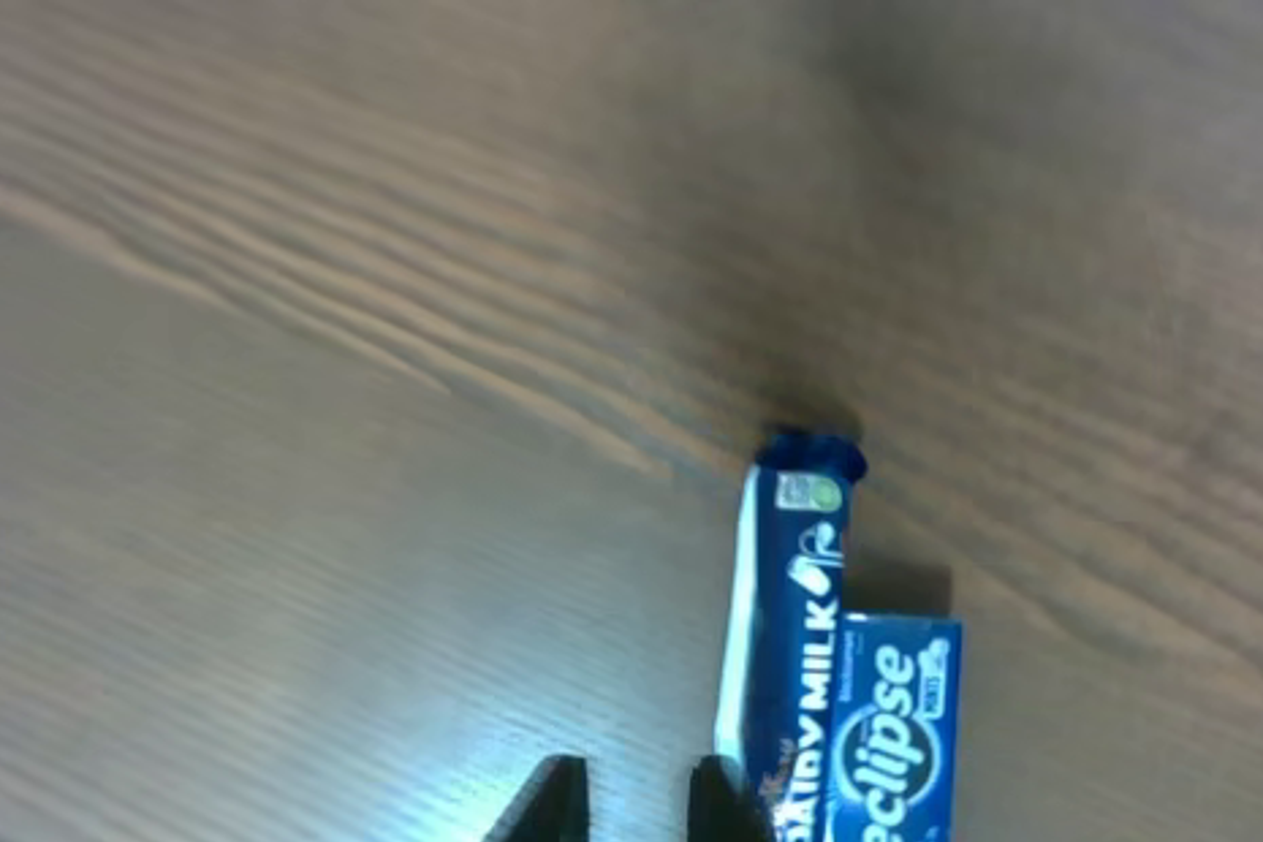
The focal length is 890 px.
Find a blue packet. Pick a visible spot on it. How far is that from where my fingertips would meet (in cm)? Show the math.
Where the fingertips would meet: pixel (622, 801), depth ≈ 9.5 cm
Blue packet: pixel (900, 653), depth ≈ 25.5 cm
Ahead = object depth - fingertip depth = 25.5 - 9.5 = 16.0 cm
Right of the fingertips ≈ 7.9 cm
Down from the fingertips ≈ 1.4 cm
Straight-line distance = sqrt(ahead^2 + right^2 + down^2) = sqrt(16.0^2 + 7.9^2 + 1.4^2) = 17.9 cm
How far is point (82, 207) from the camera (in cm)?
30.2
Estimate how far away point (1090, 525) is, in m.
0.28
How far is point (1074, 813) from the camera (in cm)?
27.2
